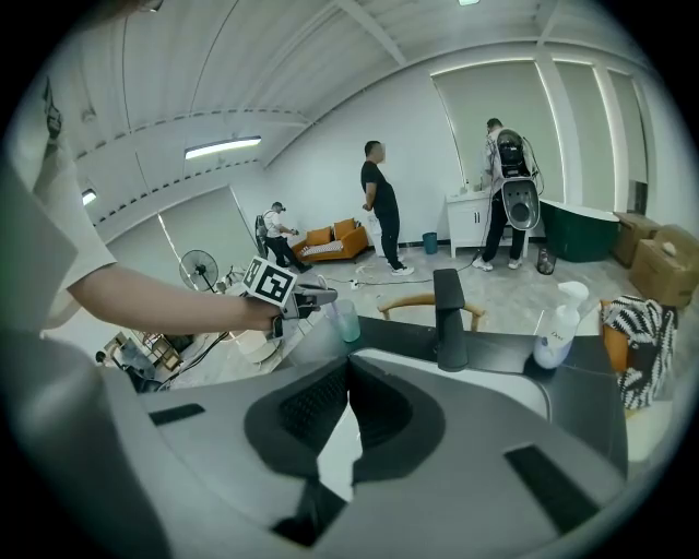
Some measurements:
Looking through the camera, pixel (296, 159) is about 292 cm away.
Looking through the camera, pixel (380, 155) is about 161 cm away.
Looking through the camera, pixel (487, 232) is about 153 cm away.
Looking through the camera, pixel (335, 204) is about 303 cm away.
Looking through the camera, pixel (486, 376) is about 22 cm away.
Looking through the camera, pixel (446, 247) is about 223 cm away.
